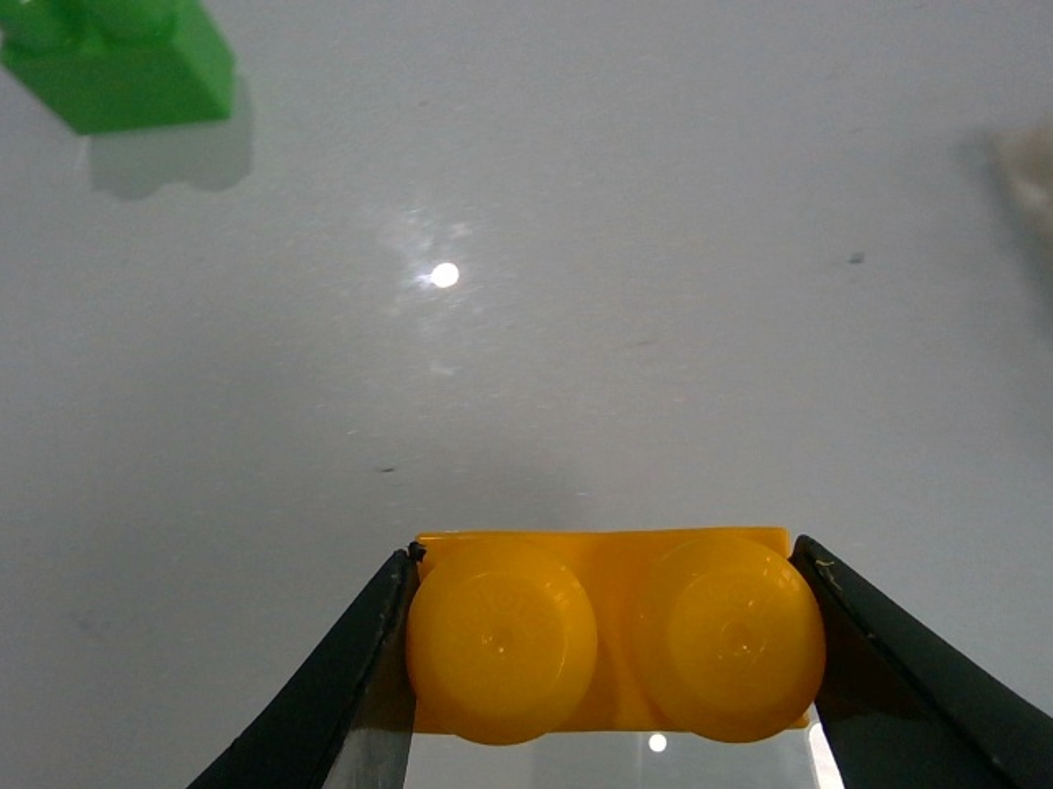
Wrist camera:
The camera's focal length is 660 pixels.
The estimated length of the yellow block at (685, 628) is 5.4 centimeters.
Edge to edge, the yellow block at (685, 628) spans 2.8 centimeters.
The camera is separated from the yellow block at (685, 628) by 8.6 centimeters.
